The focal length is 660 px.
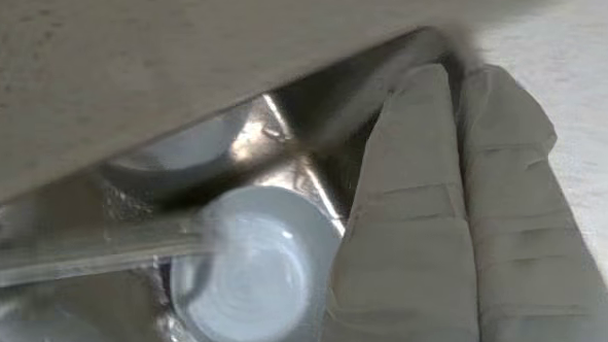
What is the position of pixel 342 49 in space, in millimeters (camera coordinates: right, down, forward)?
(18, -57, 312)

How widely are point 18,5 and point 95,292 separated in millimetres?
238

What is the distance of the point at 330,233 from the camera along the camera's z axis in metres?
0.50

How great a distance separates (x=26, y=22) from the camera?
0.27m

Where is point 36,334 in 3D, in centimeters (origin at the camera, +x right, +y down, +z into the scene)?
(-16.5, 10.1, 44.2)

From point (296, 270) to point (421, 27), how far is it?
0.753 ft

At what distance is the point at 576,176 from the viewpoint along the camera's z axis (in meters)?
0.34

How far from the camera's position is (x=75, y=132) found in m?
0.27

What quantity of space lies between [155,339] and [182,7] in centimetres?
25.7

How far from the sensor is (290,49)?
0.30m

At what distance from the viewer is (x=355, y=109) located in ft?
1.41

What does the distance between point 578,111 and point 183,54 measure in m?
0.21

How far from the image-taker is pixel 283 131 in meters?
0.47

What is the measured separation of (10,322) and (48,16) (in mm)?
241

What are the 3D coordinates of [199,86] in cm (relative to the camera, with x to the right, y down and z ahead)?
(-4.4, -3.6, 28.6)

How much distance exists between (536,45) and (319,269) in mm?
240

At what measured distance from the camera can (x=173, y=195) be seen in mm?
458

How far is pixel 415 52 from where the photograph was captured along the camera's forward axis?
1.168ft
